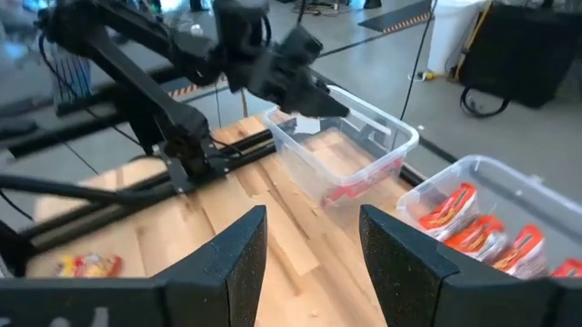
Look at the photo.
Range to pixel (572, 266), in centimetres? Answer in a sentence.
Looking through the camera, pixel (572, 266) is about 37.0 cm away.
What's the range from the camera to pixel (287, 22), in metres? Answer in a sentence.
Seen from the camera, pixel (287, 22) lies at a depth of 3.826 m.
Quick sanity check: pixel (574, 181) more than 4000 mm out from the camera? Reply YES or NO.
NO
